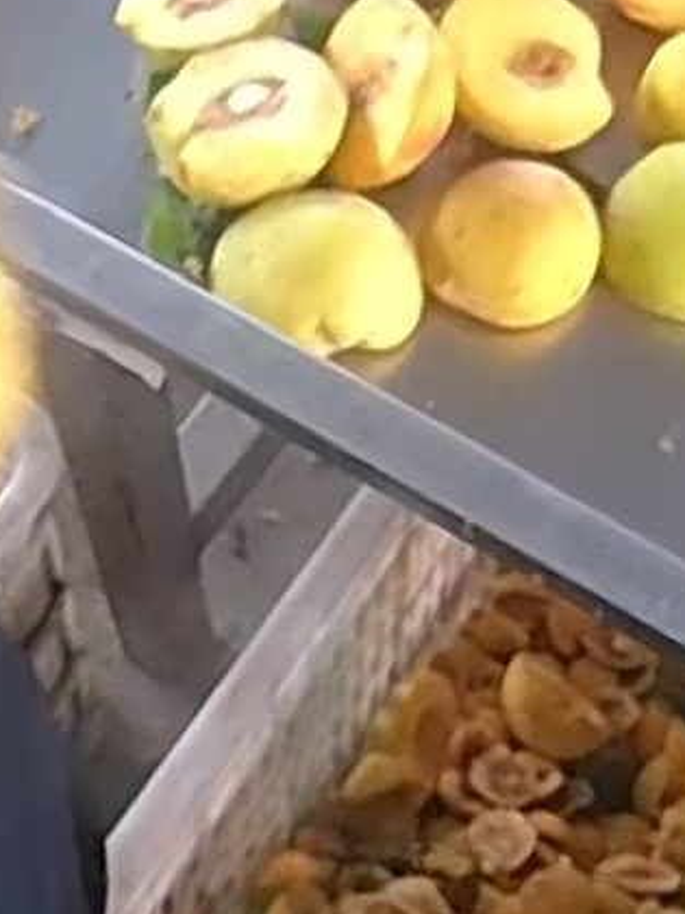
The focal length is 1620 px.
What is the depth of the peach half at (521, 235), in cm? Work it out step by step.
Opposite edges: (420, 245), (601, 245)
Real size: about 6.0 cm
Size in pixels = 601 - 420 = 181 px
Depth = focal length * real size / size in pixels = 1620 * 6.0 / 181 = 53.7 cm
